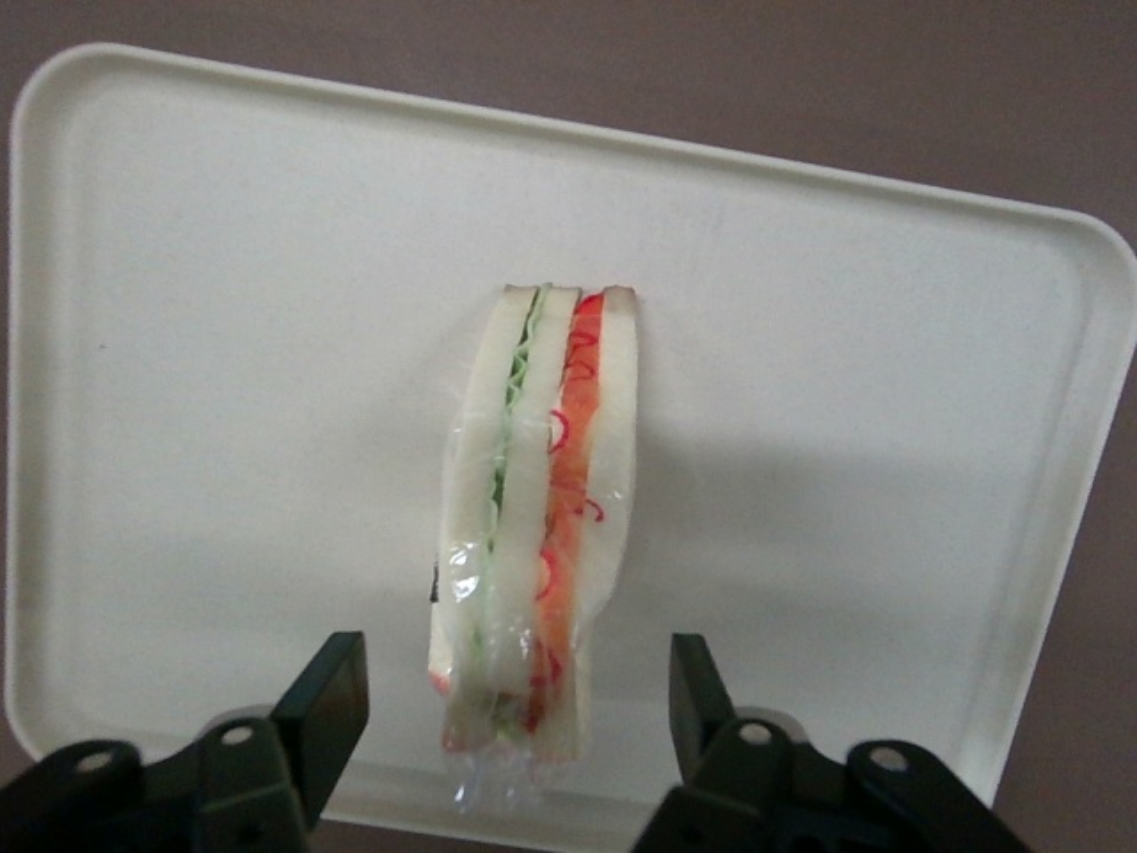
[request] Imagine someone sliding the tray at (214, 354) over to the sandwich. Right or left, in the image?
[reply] Right.
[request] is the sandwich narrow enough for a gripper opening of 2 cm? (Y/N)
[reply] N.
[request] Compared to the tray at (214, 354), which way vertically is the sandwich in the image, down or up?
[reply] Down.
